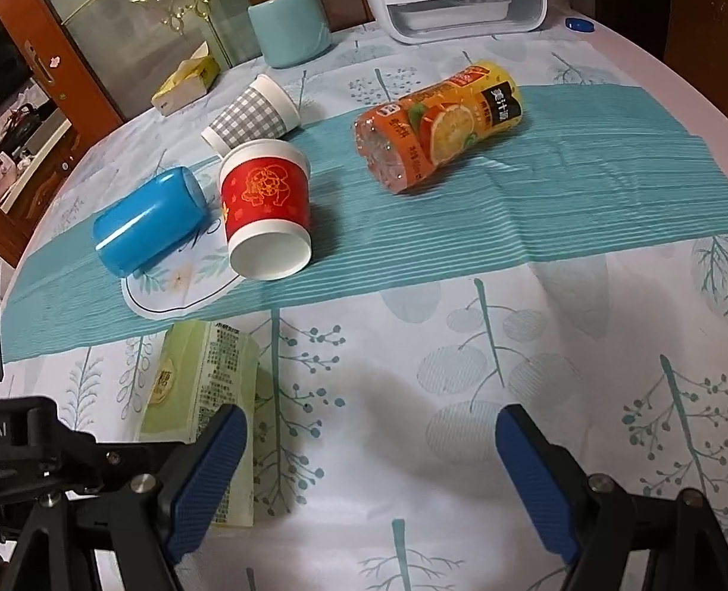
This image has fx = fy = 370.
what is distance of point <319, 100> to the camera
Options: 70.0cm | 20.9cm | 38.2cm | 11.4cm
38.2cm
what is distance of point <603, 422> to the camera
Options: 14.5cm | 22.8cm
14.5cm
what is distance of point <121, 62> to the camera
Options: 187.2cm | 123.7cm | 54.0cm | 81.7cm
54.0cm
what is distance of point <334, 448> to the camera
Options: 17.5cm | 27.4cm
17.5cm
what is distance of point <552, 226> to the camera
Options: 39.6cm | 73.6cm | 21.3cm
21.3cm
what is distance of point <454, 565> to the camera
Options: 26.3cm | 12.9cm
12.9cm
